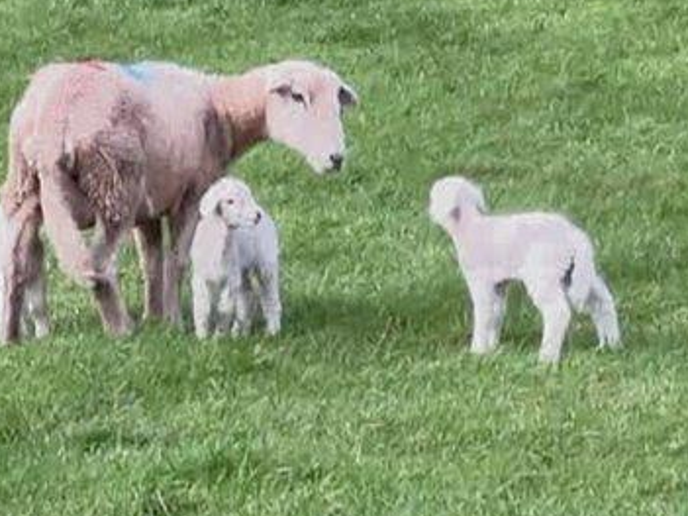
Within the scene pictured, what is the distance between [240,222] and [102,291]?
2.16 ft

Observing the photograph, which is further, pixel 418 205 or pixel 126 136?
pixel 418 205

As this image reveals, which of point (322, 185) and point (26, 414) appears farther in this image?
point (322, 185)

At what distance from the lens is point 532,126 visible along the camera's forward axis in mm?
16358

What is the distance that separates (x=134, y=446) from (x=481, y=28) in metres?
9.51

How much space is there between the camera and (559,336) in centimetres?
1082

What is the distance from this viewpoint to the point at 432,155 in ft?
51.4

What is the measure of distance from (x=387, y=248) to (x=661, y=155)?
2654 mm

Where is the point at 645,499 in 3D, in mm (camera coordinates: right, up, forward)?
(1006, -804, 9156)

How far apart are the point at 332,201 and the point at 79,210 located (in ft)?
12.7

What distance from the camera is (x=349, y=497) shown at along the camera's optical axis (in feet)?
30.1

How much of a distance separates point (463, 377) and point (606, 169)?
472 cm

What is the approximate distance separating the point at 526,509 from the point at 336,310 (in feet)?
10.5

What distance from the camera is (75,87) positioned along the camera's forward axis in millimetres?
10933

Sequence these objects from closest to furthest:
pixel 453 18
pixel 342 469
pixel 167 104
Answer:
1. pixel 342 469
2. pixel 167 104
3. pixel 453 18

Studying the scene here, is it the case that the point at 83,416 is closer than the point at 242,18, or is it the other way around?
the point at 83,416

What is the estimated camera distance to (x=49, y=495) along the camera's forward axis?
9.35 metres

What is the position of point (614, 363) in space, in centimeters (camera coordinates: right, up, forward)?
(108, -42, 1093)

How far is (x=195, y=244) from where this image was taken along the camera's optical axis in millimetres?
11320

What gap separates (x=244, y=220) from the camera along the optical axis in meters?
11.0

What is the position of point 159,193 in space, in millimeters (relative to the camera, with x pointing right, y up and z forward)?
(-762, 268, 11231)

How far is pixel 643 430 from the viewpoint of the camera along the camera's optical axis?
9.94 m

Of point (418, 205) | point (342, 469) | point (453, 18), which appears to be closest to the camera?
point (342, 469)
